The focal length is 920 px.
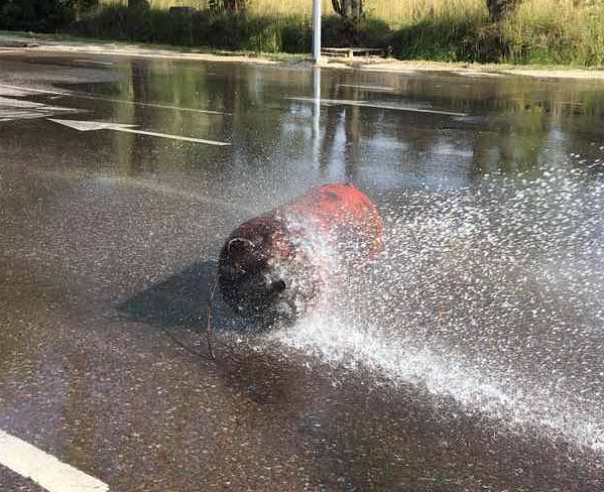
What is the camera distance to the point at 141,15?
26595 mm

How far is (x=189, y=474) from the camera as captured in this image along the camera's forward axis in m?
3.12

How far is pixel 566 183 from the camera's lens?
7914 mm

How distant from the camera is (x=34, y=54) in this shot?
68.9 feet

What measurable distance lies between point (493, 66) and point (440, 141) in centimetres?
1004

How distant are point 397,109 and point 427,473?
9.78 metres

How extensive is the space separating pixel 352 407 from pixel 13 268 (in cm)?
260

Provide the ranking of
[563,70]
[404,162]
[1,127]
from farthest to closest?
[563,70], [1,127], [404,162]

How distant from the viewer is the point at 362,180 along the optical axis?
7.81 metres

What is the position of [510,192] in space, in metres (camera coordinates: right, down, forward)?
(1.68, -0.43, 7.53)

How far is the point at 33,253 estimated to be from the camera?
5.70 meters

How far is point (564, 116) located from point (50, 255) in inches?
330

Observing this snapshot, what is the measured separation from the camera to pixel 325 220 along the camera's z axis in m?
4.83

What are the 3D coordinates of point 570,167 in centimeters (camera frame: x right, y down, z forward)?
(248, -72, 865)

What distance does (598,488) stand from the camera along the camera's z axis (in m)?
3.13

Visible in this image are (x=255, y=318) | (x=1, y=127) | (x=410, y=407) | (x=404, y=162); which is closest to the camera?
(x=410, y=407)

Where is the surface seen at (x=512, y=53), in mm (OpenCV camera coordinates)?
(4490, -4085, 20051)

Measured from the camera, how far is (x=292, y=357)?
4.19 metres

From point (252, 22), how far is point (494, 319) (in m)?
20.2

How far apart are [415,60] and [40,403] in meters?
17.9

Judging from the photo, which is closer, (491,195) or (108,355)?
(108,355)

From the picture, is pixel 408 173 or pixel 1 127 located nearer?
pixel 408 173

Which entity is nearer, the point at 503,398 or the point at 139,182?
the point at 503,398
